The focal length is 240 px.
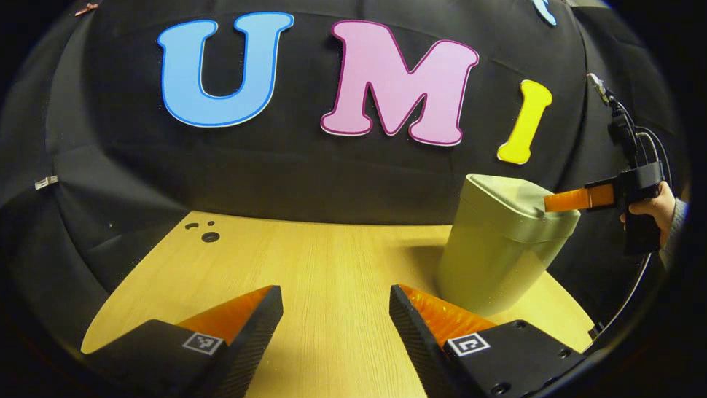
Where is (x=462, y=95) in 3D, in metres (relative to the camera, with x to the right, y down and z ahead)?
(0.272, -0.277, 0.472)

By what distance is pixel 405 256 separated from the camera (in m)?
0.56

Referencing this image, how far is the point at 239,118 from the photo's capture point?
435 millimetres

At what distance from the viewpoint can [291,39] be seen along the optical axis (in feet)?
1.17

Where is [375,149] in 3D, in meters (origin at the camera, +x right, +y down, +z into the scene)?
(0.053, -0.130, 0.535)

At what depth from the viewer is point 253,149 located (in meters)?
0.49

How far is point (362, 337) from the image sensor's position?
33.2cm

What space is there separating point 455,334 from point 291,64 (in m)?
0.52

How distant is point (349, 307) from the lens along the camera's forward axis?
39.6 cm

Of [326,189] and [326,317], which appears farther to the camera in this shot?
[326,189]

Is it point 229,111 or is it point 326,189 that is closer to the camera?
point 229,111

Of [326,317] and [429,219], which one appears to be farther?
[429,219]

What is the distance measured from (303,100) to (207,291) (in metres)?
0.49

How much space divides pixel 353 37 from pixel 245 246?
0.61 metres

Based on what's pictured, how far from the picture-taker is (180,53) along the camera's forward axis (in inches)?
12.00

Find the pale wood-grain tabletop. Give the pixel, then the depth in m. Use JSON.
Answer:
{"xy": [316, 268], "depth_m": 0.497}

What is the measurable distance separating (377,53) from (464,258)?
1.631 ft

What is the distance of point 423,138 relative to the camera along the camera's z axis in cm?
52.9
